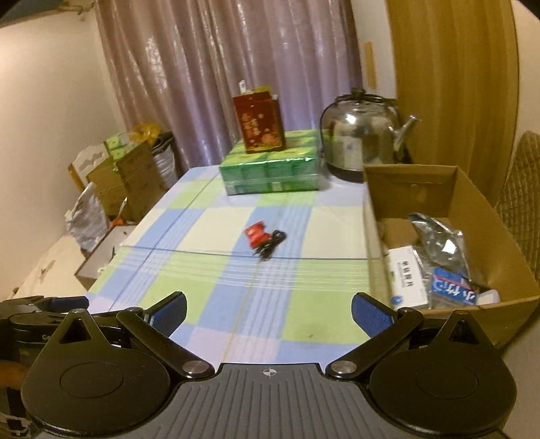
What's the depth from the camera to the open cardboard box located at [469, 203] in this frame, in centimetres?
about 35.5 cm
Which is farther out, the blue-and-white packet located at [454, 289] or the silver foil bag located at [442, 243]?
the silver foil bag
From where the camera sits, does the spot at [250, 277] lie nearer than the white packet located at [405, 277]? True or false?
false
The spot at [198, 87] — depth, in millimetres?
about 1422 mm
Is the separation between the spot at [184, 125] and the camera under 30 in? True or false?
false
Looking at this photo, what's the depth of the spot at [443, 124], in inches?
about 23.8 in
